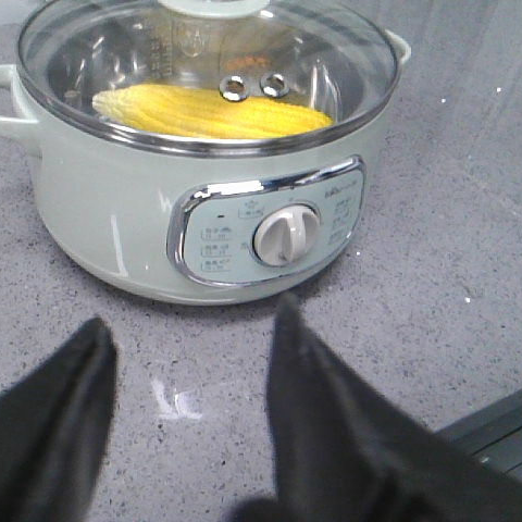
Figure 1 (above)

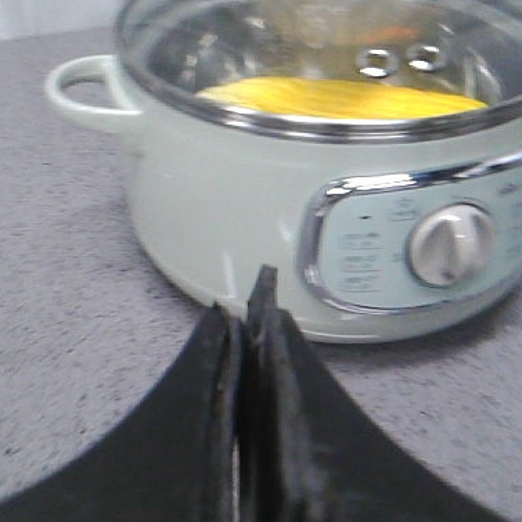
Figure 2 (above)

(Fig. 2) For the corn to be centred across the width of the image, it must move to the left.
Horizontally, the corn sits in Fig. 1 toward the left.
